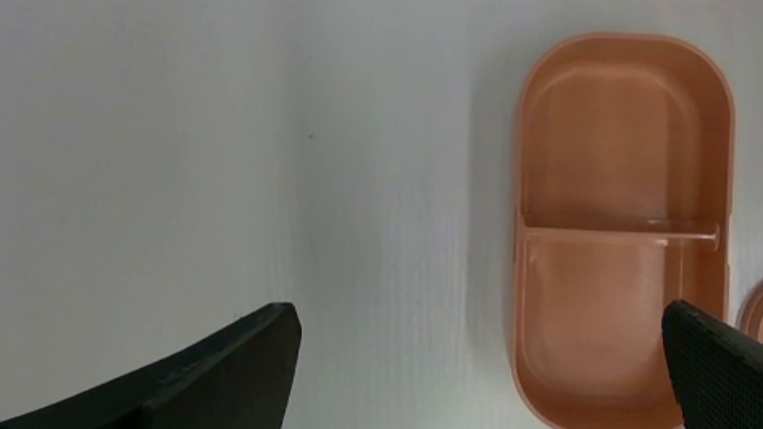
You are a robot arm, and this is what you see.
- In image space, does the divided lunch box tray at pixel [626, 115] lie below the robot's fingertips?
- No.
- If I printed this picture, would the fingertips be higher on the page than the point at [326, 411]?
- Yes.
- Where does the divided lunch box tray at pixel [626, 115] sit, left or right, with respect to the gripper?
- Hmm, right.
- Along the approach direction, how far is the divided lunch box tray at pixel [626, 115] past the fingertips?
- Approximately 180 mm.
